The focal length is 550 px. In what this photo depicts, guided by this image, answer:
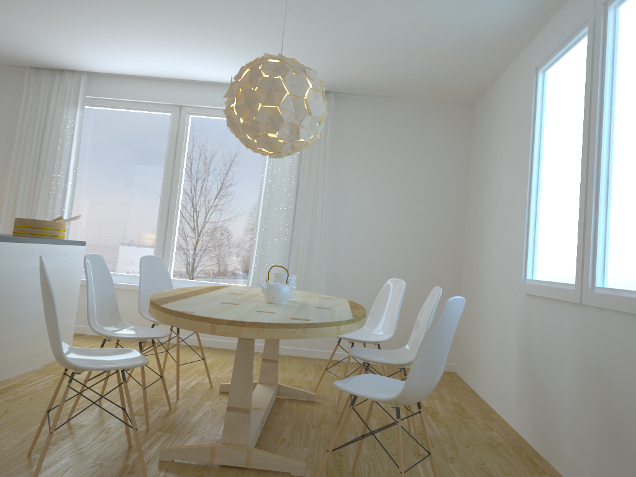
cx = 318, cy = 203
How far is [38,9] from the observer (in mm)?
4256

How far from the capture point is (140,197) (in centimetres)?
581

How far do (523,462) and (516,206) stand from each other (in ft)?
5.72

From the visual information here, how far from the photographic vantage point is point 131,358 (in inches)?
100

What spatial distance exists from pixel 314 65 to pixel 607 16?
8.70 ft

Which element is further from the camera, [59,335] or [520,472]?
[520,472]

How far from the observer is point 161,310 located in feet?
7.93

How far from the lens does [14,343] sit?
373cm

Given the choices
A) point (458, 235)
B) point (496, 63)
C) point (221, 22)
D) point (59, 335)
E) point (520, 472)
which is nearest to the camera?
point (59, 335)

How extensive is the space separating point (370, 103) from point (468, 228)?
163cm

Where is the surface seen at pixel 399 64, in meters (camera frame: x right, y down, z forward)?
(0.70, -1.19, 4.72)

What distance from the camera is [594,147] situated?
2.72 m

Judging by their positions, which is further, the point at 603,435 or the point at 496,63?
the point at 496,63

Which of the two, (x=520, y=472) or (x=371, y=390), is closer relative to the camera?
(x=371, y=390)

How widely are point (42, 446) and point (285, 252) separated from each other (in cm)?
313

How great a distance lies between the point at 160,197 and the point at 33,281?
6.63ft

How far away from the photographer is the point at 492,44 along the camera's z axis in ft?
13.5

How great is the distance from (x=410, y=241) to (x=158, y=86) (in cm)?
309

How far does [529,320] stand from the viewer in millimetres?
3529

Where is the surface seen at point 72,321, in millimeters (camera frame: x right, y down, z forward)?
(-2024, 969, 4530)

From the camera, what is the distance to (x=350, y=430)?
3.27 metres

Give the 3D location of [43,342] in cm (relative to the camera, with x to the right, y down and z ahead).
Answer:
(-205, 103, 410)

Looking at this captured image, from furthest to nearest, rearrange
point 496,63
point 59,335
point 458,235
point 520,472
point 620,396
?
point 458,235
point 496,63
point 520,472
point 620,396
point 59,335
